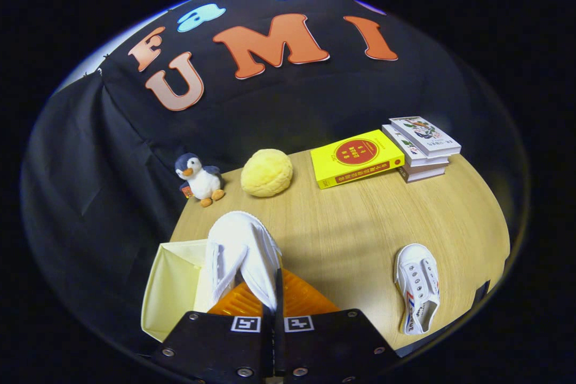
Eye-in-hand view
The yellow bun-shaped cushion near <268, 169> is approximately 15 centimetres in width.
A string stretched from the yellow bun-shaped cushion near <268, 169> to the penguin plush near <201, 176> would measure 26 centimetres.
The distance between the lens and the thick yellow book near <362, 155> is 43 centimetres.
